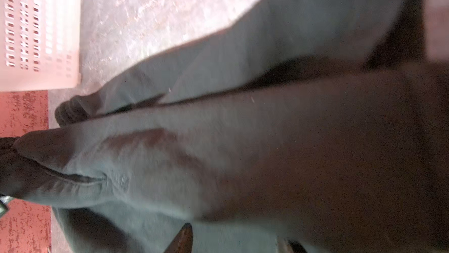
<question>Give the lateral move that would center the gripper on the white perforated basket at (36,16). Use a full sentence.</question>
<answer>Compared with the fingertips, the white perforated basket sits off to the side by 29.9 cm to the left.</answer>
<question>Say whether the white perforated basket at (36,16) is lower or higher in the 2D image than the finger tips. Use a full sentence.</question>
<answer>In the 2D image, the white perforated basket at (36,16) appears higher than the finger tips.</answer>
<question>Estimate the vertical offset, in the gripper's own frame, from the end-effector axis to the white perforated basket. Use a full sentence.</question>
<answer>The up/down offset of the white perforated basket from the tool axis, in the gripper's frame, is 12.5 cm up.</answer>
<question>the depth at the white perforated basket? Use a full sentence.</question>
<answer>In camera coordinates, the white perforated basket has a depth of 26.4 cm.</answer>
